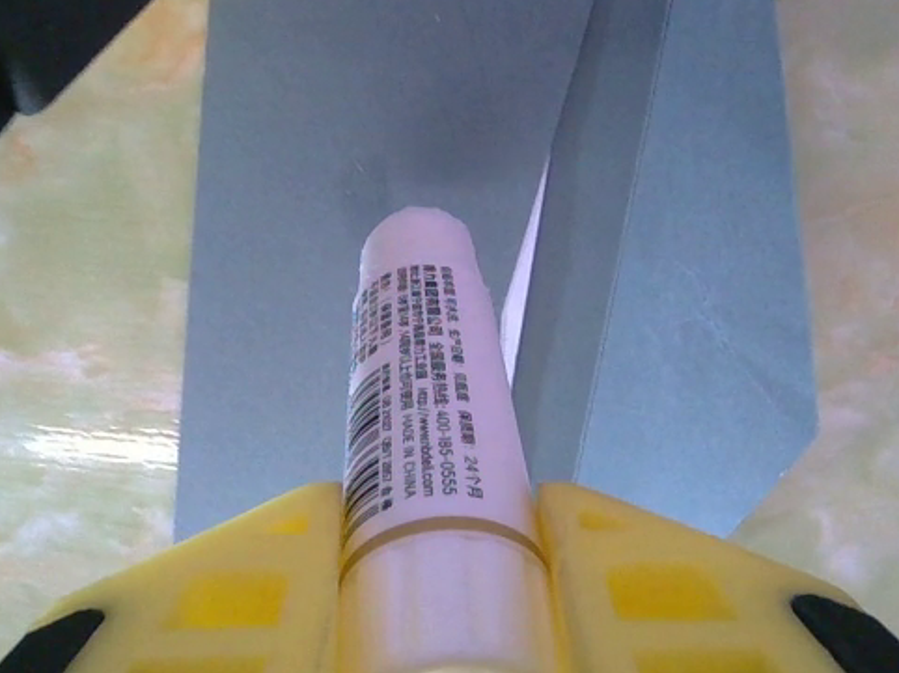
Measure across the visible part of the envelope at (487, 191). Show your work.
Real size ≈ 15.2 cm
Edges: (199, 175), (795, 210)
Size in pixels = √((795 - 199)² + (210 - 175)²) = 597 px
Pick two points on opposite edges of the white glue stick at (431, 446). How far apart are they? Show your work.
Real size ≈ 2.2 cm
Edges: (345, 446), (521, 446)
Size in pixels = 521 - 345 = 176 px
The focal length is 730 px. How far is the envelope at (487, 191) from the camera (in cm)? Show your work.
Distance = focal length × real size / size in pixels = 730 × 15.2 / 597 = 18.6 cm
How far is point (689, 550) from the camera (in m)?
0.072
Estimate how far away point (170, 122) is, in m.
0.183
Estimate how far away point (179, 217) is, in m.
0.188
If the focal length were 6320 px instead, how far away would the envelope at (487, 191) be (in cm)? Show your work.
Distance = focal length × real size / size in pixels = 6320 × 15.2 / 597 = 160.9 cm
